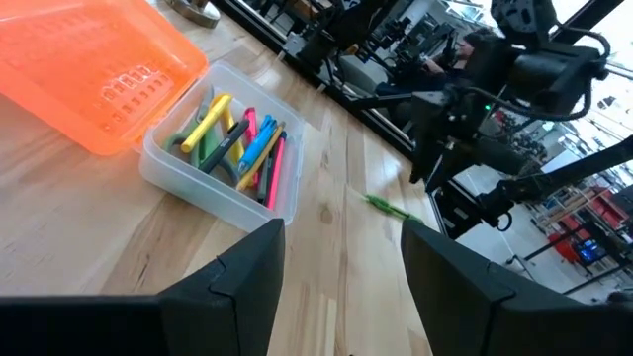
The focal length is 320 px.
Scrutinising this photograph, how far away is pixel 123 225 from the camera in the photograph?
0.213 metres

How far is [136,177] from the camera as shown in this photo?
24.6 cm

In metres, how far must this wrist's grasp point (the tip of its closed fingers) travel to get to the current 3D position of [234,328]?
0.055

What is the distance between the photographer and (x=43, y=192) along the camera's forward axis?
0.195 m

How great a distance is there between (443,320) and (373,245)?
0.327 m

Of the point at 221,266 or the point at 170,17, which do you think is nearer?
the point at 221,266

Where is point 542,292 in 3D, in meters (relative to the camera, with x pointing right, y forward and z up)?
(0.043, 0.060, -0.021)

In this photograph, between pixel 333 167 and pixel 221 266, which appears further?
pixel 333 167

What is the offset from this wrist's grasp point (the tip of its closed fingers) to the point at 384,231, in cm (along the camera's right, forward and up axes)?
(8.1, 33.7, -5.1)

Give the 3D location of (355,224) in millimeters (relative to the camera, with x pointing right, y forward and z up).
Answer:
(47, 411, -56)

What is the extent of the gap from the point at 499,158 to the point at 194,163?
33.0 cm

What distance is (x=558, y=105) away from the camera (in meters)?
0.338

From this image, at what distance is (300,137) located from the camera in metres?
0.405

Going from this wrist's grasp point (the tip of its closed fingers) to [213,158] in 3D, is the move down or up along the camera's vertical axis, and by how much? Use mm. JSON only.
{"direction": "up", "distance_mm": 39}

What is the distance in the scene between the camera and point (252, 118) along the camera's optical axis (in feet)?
1.267

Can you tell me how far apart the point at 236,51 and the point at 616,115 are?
424.8cm

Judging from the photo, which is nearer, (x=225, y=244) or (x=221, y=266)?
(x=221, y=266)

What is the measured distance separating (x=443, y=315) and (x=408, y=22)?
347.3 cm

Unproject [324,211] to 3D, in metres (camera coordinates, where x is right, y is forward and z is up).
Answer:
(0.008, 0.386, -0.036)

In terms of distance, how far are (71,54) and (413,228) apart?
0.321 meters

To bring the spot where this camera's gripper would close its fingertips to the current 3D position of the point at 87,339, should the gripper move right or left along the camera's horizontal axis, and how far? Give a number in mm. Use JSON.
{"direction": "left", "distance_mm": 35}

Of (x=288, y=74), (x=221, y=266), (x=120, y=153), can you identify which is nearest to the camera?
(x=221, y=266)

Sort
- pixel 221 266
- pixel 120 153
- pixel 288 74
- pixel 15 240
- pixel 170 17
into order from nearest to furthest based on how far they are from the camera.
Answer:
pixel 221 266 → pixel 15 240 → pixel 120 153 → pixel 170 17 → pixel 288 74

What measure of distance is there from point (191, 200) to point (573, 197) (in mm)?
4453

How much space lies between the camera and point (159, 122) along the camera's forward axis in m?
0.250

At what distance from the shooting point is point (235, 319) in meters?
0.063

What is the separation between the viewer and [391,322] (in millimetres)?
324
